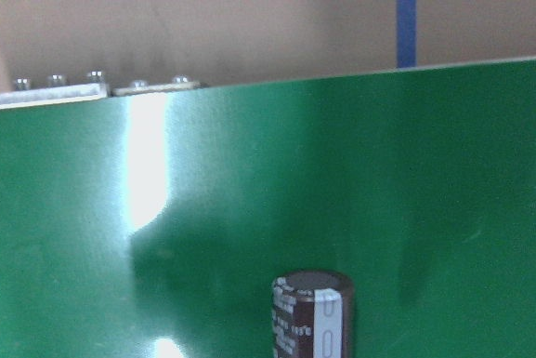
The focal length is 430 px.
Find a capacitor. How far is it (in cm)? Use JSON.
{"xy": [314, 306], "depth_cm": 15.7}
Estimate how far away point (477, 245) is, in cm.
17.4
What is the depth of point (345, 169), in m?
0.166
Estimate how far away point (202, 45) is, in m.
0.216
